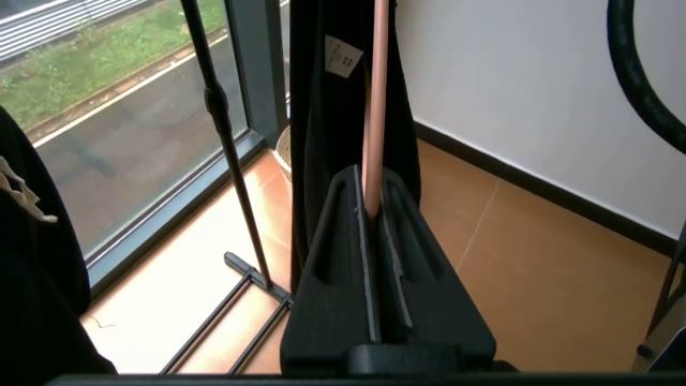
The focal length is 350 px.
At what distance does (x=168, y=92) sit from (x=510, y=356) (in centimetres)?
142.5

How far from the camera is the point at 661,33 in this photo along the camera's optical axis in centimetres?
95.8

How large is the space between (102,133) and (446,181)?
131.1 centimetres

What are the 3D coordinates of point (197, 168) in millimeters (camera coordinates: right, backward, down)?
(-597, -1486, -100)

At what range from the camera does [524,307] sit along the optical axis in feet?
3.918

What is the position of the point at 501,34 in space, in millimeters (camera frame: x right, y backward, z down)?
(560, -1204, -544)

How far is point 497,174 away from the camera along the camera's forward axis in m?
1.563

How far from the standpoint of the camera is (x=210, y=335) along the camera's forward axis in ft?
3.686

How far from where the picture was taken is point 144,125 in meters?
1.190

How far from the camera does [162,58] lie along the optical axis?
1119 millimetres

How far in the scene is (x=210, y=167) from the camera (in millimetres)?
1516

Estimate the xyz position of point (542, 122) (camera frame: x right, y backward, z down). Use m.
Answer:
(0.766, -1.309, -0.261)

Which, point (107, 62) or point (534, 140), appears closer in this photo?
point (107, 62)

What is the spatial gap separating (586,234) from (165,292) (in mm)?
1606

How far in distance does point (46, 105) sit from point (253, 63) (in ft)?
2.122

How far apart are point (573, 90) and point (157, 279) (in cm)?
158.5

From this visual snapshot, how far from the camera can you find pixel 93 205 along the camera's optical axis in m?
1.176

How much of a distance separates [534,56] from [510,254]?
713 millimetres

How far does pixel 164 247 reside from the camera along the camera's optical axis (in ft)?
4.362

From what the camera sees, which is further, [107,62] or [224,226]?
[224,226]
